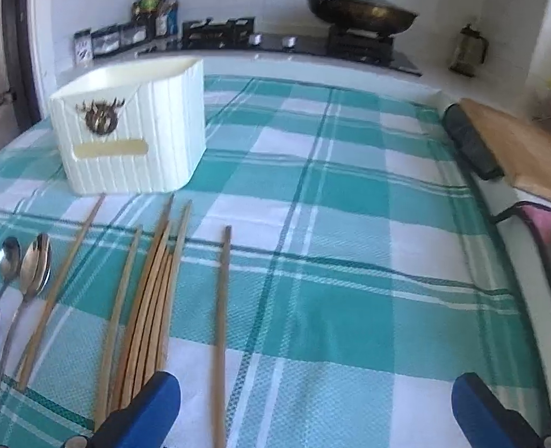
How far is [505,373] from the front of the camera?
182 millimetres

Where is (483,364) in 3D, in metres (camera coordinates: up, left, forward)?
(-0.099, -0.153, 0.191)

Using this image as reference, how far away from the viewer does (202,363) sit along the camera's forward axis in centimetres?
19.9

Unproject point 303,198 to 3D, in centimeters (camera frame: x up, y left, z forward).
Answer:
(2.7, -2.9, 34.5)

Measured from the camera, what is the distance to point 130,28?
2.973ft

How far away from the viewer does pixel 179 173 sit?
344 mm

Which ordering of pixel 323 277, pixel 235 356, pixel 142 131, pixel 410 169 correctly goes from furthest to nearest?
pixel 410 169 > pixel 142 131 > pixel 323 277 > pixel 235 356

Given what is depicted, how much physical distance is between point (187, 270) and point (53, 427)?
0.536ft

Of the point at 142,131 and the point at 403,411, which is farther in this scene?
the point at 142,131

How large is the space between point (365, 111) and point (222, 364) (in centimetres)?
52.8

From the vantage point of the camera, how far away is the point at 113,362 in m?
0.193

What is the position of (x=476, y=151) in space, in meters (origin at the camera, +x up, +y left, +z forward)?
(0.106, -0.260, 0.373)

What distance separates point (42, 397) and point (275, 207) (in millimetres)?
270

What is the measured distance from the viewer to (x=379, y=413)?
171 millimetres

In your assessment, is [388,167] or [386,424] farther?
[388,167]

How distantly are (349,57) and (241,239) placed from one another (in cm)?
66.7

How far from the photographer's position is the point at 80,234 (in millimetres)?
291

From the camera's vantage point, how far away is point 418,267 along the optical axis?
27.1 cm

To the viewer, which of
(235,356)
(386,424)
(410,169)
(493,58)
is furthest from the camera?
(493,58)

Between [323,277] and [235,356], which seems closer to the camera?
[235,356]

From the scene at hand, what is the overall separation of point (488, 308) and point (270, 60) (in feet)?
2.123

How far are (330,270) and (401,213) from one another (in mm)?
120

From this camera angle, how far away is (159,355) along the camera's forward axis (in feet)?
0.651
